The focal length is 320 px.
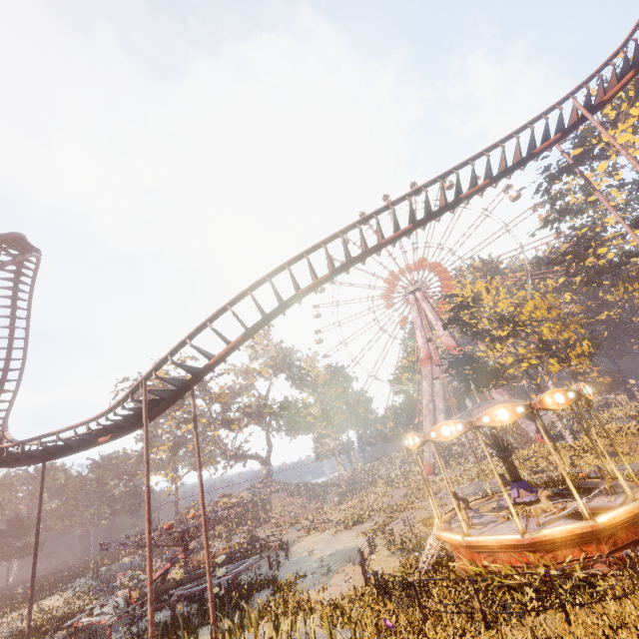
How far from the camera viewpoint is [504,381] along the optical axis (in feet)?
106

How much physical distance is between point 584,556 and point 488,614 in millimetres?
3377

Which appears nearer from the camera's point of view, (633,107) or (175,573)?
(175,573)

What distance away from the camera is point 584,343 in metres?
27.3

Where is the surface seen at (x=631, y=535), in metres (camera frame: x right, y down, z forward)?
(9.54, 6.61, 9.77)

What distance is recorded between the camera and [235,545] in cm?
2666

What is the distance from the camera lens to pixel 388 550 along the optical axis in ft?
56.1

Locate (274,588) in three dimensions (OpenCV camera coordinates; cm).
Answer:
(-224, 1326, 1575)

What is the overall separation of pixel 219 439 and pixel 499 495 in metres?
48.4

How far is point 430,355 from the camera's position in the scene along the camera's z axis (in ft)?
160

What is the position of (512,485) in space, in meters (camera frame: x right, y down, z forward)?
(8.02, 6.90, 13.27)

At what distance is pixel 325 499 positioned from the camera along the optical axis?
53.4m

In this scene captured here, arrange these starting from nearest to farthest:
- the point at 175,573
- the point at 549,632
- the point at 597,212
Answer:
the point at 549,632, the point at 175,573, the point at 597,212

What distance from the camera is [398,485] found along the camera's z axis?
131ft

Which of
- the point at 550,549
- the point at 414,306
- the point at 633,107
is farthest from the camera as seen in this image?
the point at 414,306

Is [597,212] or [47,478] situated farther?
[47,478]

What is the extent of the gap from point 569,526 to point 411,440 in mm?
5391

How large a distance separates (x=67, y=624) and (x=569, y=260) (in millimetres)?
74564

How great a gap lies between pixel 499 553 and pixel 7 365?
34309 millimetres

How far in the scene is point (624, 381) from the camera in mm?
50844

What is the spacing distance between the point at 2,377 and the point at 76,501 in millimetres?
57306

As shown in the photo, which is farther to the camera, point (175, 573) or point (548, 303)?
point (548, 303)

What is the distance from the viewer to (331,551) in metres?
20.4
